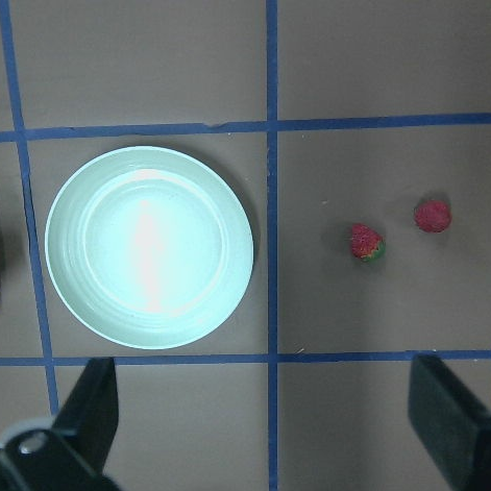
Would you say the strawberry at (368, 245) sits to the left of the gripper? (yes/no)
No
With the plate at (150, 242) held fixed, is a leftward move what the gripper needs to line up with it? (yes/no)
Yes
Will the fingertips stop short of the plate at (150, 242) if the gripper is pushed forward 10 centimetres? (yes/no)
Yes
